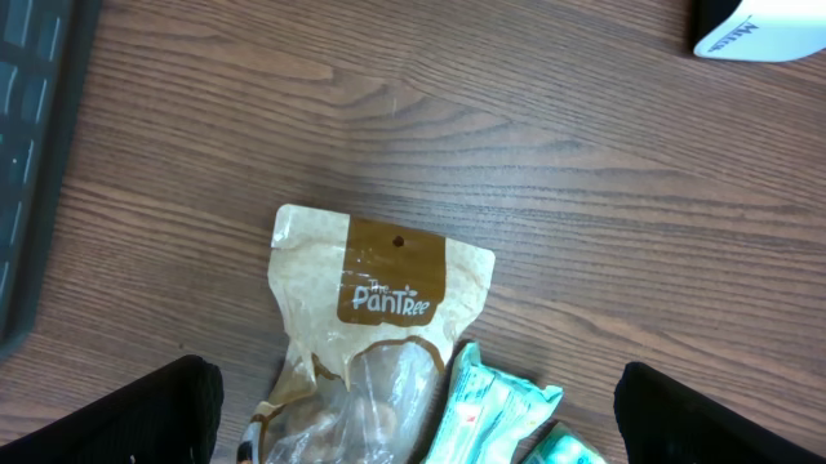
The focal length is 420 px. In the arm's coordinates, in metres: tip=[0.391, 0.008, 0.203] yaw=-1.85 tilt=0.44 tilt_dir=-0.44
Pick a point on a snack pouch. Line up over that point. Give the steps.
Snack pouch: pixel (380, 284)
Going straight down, the gripper lands at: (393, 284)
Gap right in the picture ≈ -0.008 m
Gap up in the picture ≈ 0.000 m
Picture right, in the arm's axes = (cos(yaw), sin(yaw)) = (cos(-1.85), sin(-1.85)) = (-0.276, -0.961)
Picture up, in the arm's axes = (-sin(yaw), cos(yaw)) = (0.961, -0.276)
Move = gap right × picture right + gap up × picture up = -0.008 × (-0.276, -0.961) + 0.000 × (0.961, -0.276) = (0.002, 0.008) m
Target = tip + move = (0.391, 0.008) + (0.002, 0.008) = (0.393, 0.016) m
Distance to move = √(0.002² + 0.008²) = 0.008 m
Lined up to begin with (within 0.02 m)? 0.008 < 0.02, so yes
